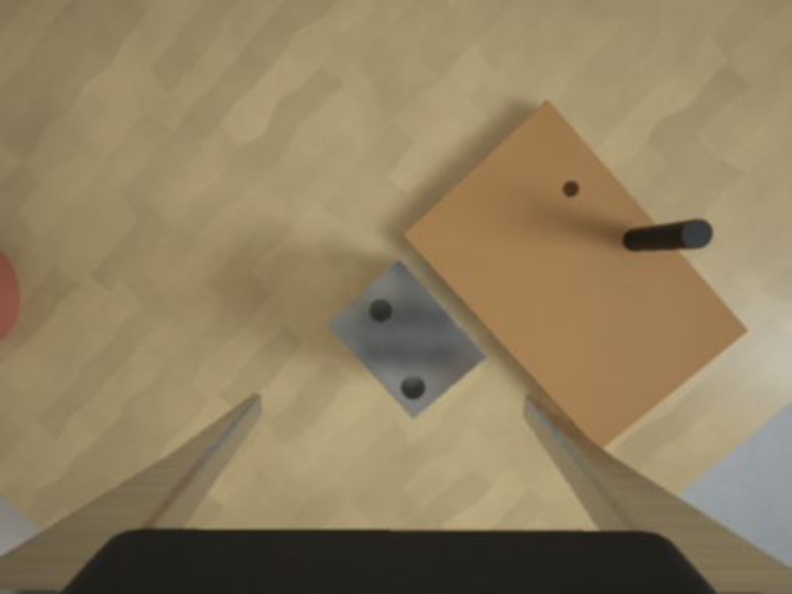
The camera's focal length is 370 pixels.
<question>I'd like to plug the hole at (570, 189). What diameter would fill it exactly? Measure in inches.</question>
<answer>Approximately 0.4 inches</answer>
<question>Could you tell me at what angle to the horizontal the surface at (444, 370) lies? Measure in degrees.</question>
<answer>Approximately 0°</answer>
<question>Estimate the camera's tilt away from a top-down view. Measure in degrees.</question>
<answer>Approximately 6°</answer>
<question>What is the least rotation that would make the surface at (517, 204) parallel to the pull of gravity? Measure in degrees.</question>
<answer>Approximately 90°</answer>
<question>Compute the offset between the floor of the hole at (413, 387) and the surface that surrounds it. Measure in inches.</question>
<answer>Approximately 0.5 inches</answer>
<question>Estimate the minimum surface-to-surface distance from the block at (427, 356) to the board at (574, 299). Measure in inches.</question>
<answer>Approximately 0.4 inches</answer>
